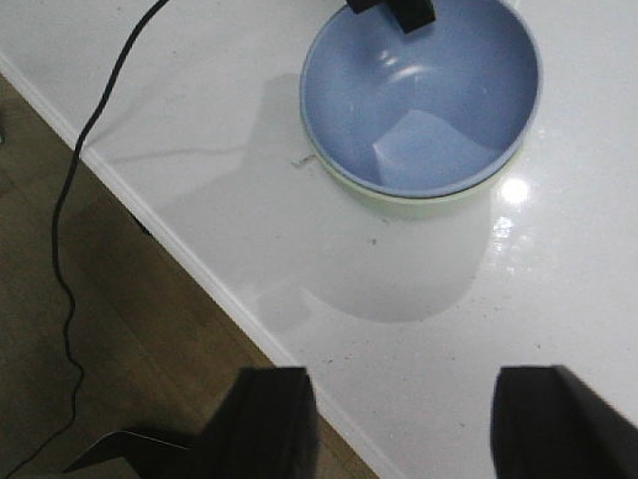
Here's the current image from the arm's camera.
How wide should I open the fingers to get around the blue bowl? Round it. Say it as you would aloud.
thirteen centimetres
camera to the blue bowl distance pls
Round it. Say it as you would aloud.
forty centimetres
